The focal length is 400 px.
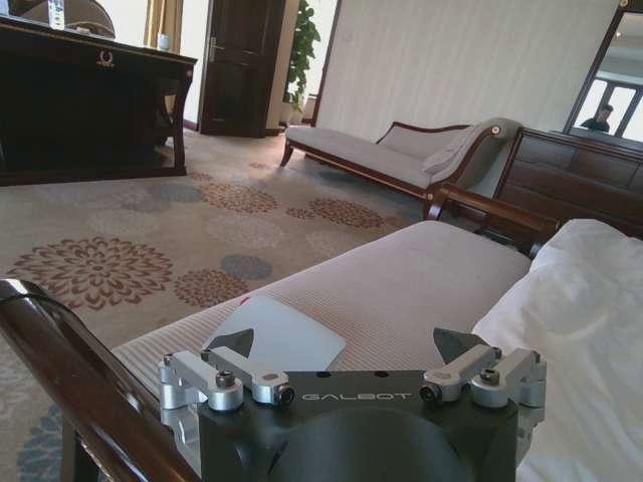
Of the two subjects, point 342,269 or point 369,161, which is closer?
point 342,269

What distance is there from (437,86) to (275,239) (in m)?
2.234

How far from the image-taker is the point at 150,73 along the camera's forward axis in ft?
7.657

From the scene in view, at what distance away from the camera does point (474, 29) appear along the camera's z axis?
10.502ft

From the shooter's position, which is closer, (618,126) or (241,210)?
(241,210)

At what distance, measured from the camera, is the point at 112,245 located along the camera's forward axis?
1753mm

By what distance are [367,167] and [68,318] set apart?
114.79 inches

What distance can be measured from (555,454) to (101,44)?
2.523 metres

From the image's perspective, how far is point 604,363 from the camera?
53.3 cm

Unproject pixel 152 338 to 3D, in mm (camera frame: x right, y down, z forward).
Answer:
(-284, 153, 653)

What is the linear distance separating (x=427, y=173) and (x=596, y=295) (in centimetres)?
237.7

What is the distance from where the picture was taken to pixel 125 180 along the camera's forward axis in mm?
2503

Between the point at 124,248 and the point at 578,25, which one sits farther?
the point at 578,25

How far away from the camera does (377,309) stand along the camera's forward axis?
0.887 metres

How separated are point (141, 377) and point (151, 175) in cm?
235.5

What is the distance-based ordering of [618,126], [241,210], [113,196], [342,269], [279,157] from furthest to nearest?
[279,157]
[618,126]
[241,210]
[113,196]
[342,269]

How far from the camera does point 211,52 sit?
12.672 ft

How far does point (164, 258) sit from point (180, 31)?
10.785 feet

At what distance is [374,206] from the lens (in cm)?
318.5

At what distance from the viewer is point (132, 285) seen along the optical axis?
59.98 inches

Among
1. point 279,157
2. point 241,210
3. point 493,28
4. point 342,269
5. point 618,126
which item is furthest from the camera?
point 279,157

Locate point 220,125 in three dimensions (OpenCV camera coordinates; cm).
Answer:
(-111.9, -132.1, 428.8)

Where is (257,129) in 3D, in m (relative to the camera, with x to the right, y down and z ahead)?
(-0.768, -1.372, 4.612)
